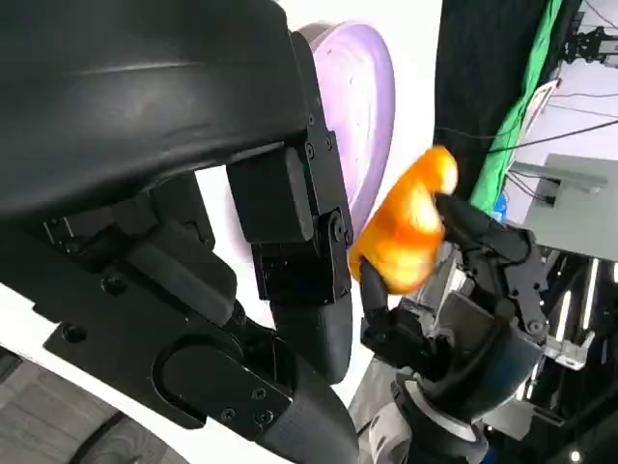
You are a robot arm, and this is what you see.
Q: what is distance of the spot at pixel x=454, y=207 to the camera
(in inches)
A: The z-distance from the camera to the spot at pixel x=454, y=207 is 9 in.
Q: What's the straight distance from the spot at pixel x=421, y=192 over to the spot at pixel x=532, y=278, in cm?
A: The real-world distance between the spot at pixel x=421, y=192 and the spot at pixel x=532, y=278 is approximately 8 cm.
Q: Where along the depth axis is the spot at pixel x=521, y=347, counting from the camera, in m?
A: Looking through the camera, the spot at pixel x=521, y=347 is about 0.20 m away.
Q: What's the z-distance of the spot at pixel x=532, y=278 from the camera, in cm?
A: The z-distance from the camera to the spot at pixel x=532, y=278 is 22 cm.
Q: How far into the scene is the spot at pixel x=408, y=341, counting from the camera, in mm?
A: In camera coordinates, the spot at pixel x=408, y=341 has a depth of 257 mm.
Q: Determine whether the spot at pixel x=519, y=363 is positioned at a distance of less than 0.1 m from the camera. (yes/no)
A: No
